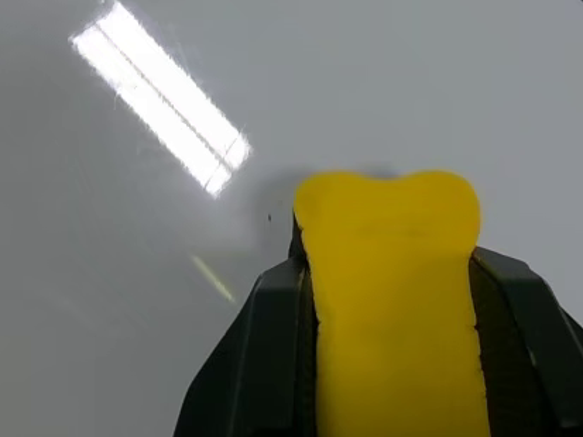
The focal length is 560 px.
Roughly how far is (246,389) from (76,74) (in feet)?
0.29

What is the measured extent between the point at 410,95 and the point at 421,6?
23mm

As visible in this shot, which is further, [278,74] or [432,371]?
[278,74]

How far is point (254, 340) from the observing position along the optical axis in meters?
0.07

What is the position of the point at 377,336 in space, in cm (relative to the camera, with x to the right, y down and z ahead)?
(1.3, 1.8, 8.4)

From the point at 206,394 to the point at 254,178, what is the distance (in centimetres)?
6.4

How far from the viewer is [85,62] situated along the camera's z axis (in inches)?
4.88

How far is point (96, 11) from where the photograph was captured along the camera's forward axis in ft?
0.41

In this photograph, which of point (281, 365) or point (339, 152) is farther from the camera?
point (339, 152)

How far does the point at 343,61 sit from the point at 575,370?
0.09 meters

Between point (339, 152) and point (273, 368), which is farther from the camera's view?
point (339, 152)

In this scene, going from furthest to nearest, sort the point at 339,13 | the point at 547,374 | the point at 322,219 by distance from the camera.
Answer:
the point at 339,13, the point at 322,219, the point at 547,374

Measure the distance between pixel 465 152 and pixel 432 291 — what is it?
0.156 ft

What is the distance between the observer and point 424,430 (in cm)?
7.6

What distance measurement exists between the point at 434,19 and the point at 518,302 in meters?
0.08

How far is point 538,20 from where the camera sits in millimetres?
130

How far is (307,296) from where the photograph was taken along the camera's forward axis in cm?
8.6

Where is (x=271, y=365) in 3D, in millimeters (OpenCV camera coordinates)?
(-2, 18, 67)

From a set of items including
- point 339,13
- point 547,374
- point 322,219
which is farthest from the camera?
point 339,13

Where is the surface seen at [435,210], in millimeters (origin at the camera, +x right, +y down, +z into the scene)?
(26, -1, 97)

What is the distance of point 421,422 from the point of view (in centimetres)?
7.7

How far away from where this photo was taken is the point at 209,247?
11.9 centimetres

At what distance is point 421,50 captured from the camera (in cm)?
13.0
